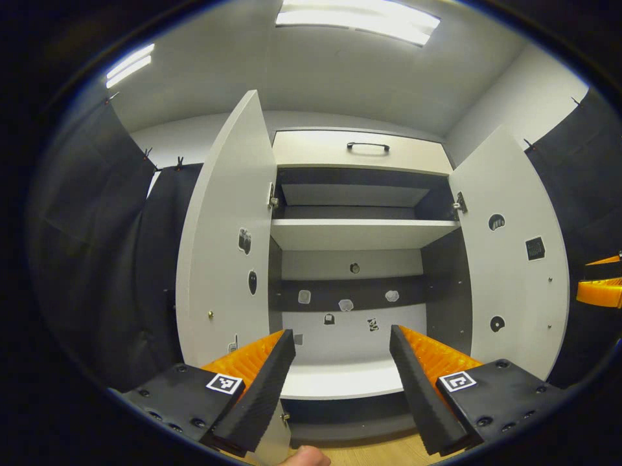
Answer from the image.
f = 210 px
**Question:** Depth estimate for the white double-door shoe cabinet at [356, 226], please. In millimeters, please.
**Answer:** 445mm

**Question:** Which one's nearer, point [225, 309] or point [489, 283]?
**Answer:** point [225, 309]

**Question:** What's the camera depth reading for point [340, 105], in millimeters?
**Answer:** 1732mm

